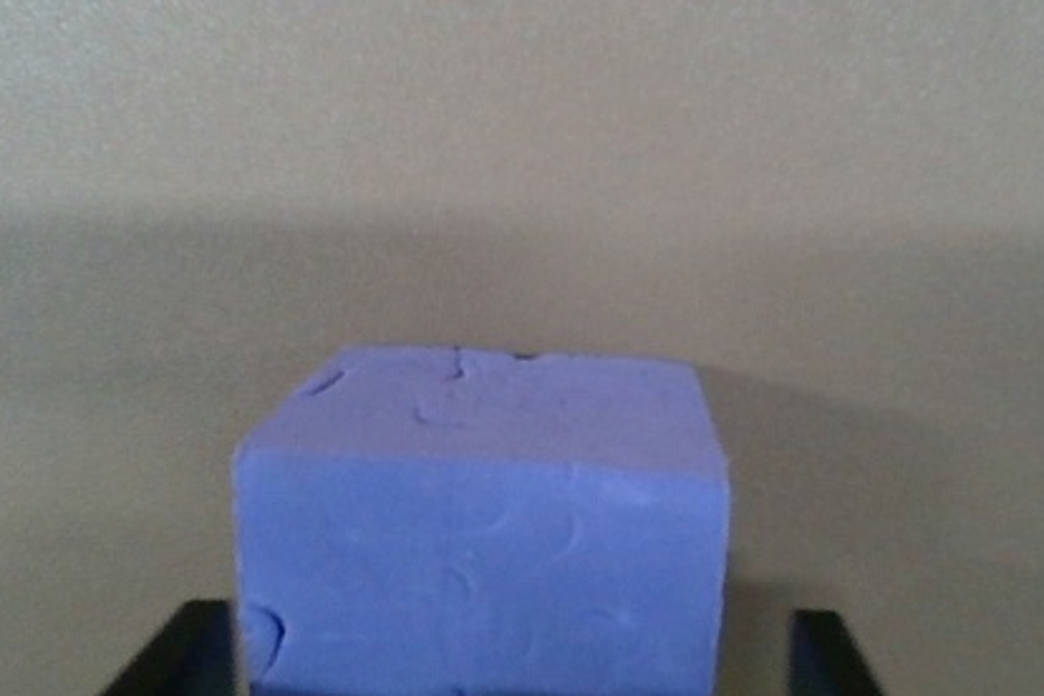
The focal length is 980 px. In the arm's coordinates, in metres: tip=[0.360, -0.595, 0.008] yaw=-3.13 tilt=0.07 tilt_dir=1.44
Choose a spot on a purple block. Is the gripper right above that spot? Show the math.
Purple block: pixel (482, 609)
Going straight down, the gripper lands at: (513, 660)
Error right in the picture ≈ 0.000 m
Error up in the picture ≈ 0.030 m
Picture right, in the arm's axes = (cos(yaw), sin(yaw)) = (cos(-3.13), sin(-3.13)) = (-1.000, -0.012)
Picture up, in the arm's axes = (-sin(yaw), cos(yaw)) = (0.012, -1.000)
Move = error right × picture right + error up × picture up = 0.000 × (-1.000, -0.012) + 0.030 × (0.012, -1.000) = (0.000, -0.030) m
Goal = tip + move = (0.360, -0.595) + (0.000, -0.030) = (0.360, -0.625) m
Length of the move = √(0.000² + (-0.030)²) = 0.030 m
Lined up (within 0.02 m)? 0.030 ≥ 0.02, so no
